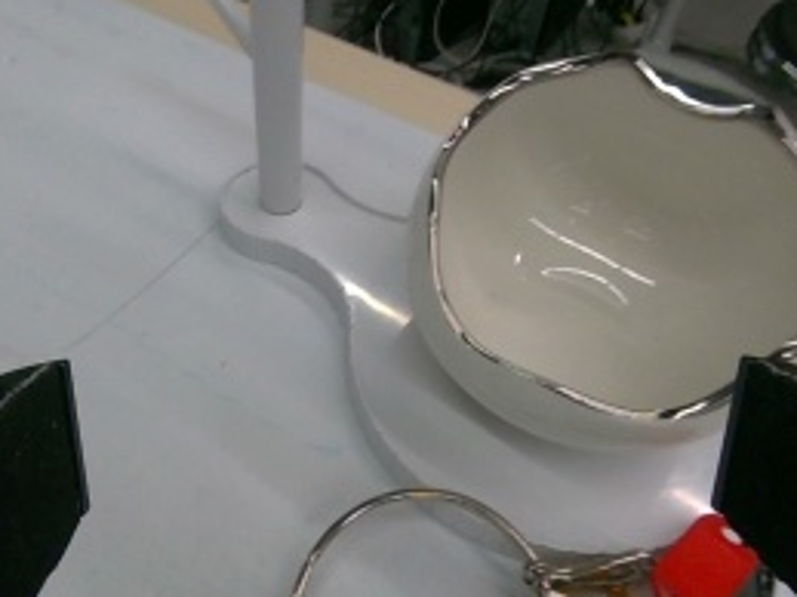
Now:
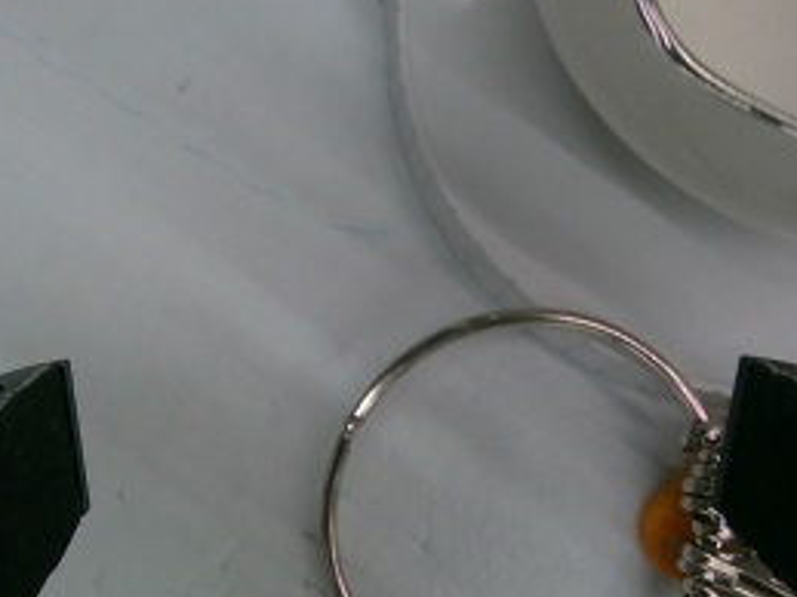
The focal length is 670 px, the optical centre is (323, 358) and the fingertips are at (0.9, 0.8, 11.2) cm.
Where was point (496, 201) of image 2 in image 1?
[404, 428]
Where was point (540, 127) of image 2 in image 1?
[430, 391]
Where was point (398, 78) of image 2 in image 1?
[349, 363]
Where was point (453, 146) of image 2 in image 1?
[380, 398]
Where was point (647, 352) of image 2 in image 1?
[498, 518]
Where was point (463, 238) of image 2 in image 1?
[385, 450]
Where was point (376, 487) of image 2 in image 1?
out of view
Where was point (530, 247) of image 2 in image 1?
[424, 454]
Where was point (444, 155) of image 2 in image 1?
[374, 402]
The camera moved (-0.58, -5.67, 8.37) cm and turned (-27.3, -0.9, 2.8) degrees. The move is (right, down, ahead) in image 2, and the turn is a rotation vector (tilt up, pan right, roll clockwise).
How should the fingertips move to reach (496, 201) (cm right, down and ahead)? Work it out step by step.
Same point in image 1: (404, 428)
Lens distortion: small
With the camera's turn undone = (404, 428) rotated by (27.3, 0.9, -2.8) degrees = (416, 91)
Parallax in y = 91 − 201 = -110 px
Pixels from centre = 91 − 358 = -267 px
Depth = (focal length × move down − pixels from centre × move ahead) ÷ parallax = (670 × (-5.67) − (-267) × 8.37) ÷ (-110) = (-3798.9 − (-2234.79)) ÷ (-110) = -1564.11 ÷ (-110) = 14.2 cm
Right of the camera = (x − centre x) × depth ÷ focal length = (496 − 323) × 14.2 ÷ 670 = 3.7 cm
Down from the camera = (y − centre y) × depth ÷ focal length = (201 − 358) × 14.2 ÷ 670 = -3.3 cm
From the fingertips = (right, down, depth) − fingertips = (3.7, -3.3, 14.2) − (0.9, 0.8, 11.2) = (2.8, -4.1, 3.0) cm
Would the fingertips close on that exact spot? no
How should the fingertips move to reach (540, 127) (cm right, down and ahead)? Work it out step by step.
Same point in image 1: (430, 391)
Lens distortion: small
With the camera's turn undone = (430, 391) rotated by (27.3, 0.9, -2.8) degrees = (445, 46)
Parallax in x = 445 − 540 = -95 px
Pixels from centre = 445 − 323 = 122 px
Depth = (focal length × move right − pixels from centre × move ahead) ÷ parallax = (670 × (-0.58) − 122 × 8.37) ÷ (-95) = (-388.6 − 1021.14) ÷ (-95) = -1409.74 ÷ (-95) = 14.8 cm
Right of the camera = (x − centre x) × depth ÷ focal length = (540 − 323) × 14.8 ÷ 670 = 4.8 cm
Down from the camera = (y − centre y) × depth ÷ focal length = (127 − 358) × 14.8 ÷ 670 = -5.1 cm
From the fingertips = (right, down, depth) − fingertips = (4.8, -5.1, 14.8) − (0.9, 0.8, 11.2) = (3.9, -5.9, 3.6) cm
Would the fingertips close on that exact spot? no
